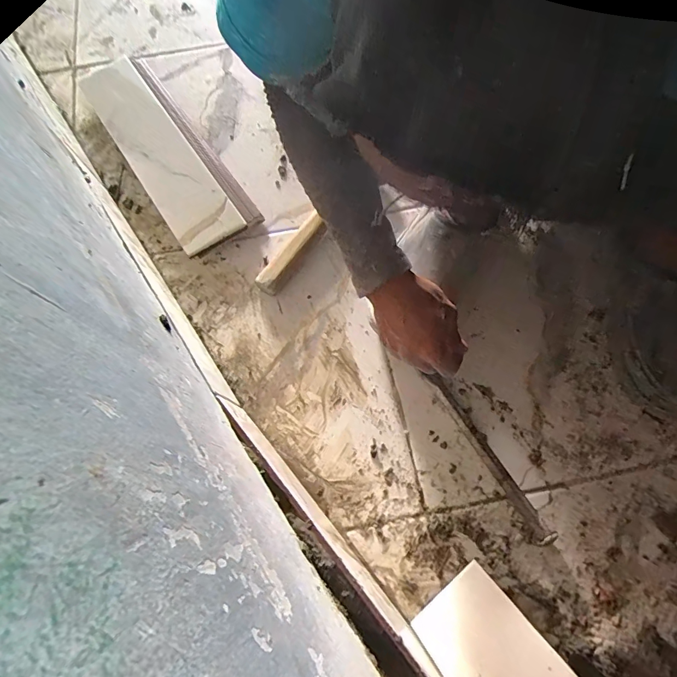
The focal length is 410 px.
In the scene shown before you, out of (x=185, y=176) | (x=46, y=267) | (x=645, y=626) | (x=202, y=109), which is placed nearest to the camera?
(x=46, y=267)

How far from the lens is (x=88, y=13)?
72.4 centimetres

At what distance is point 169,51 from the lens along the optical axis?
0.70 m

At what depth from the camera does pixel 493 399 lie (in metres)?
0.50

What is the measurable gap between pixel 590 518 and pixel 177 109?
788 millimetres

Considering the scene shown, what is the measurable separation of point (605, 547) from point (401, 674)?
257 millimetres

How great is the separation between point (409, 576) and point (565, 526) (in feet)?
0.59

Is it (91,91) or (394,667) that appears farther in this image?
(91,91)

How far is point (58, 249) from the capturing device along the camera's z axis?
0.20 meters

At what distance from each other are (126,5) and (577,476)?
1.02m

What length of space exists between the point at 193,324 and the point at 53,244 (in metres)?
0.34

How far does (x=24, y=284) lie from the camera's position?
5.56 inches

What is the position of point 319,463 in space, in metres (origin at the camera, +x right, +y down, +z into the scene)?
(-0.022, 0.144, 0.474)

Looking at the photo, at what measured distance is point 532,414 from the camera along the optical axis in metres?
0.49

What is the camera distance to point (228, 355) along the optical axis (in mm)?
520

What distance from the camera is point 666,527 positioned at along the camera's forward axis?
1.440 ft

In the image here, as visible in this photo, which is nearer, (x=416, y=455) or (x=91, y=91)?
(x=416, y=455)

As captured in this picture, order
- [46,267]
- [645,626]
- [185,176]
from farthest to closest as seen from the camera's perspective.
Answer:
[185,176]
[645,626]
[46,267]

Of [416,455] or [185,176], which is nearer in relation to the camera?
[416,455]

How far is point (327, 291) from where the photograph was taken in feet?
1.80

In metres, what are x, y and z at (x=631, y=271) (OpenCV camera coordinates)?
(0.348, -0.080, 0.487)

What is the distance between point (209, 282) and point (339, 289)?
0.18 metres

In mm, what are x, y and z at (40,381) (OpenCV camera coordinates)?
(-83, 12, 114)
